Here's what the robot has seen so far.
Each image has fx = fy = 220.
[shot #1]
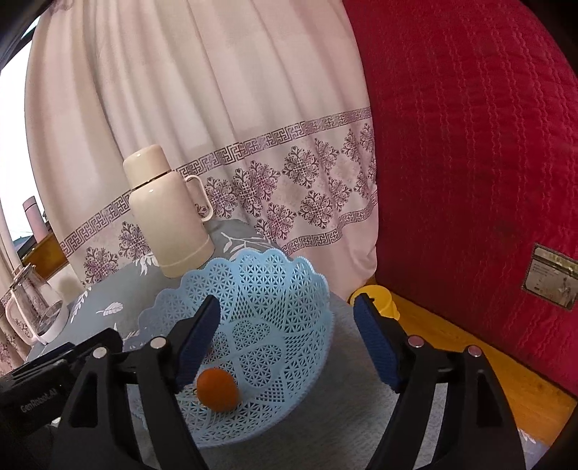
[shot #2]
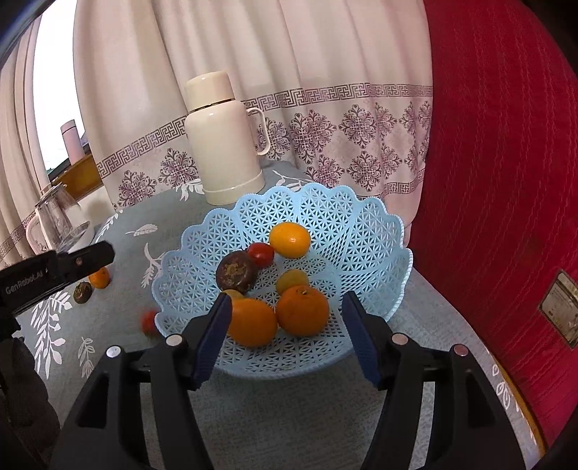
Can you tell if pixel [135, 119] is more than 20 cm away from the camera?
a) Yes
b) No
a

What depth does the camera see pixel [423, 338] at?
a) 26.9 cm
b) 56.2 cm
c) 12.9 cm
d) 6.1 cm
c

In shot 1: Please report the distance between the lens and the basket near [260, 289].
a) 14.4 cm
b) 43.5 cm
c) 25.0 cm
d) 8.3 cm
c

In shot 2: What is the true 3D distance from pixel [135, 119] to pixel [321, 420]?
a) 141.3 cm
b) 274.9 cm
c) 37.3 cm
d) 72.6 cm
d

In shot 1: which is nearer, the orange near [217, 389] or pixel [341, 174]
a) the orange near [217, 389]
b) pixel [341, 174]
a

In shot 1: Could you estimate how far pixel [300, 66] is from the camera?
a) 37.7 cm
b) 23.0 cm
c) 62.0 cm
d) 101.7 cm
c

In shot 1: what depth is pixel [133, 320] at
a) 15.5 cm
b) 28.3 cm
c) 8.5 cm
b

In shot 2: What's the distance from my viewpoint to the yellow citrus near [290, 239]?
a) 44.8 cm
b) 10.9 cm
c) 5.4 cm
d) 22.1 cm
d

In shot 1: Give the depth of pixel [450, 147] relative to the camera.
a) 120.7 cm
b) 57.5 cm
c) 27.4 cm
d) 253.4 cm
b

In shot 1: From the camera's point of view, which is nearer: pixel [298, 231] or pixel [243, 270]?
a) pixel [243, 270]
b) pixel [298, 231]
a

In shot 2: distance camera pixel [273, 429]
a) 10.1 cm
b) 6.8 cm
a

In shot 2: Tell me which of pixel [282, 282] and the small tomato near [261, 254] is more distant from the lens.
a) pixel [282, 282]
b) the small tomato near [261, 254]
b

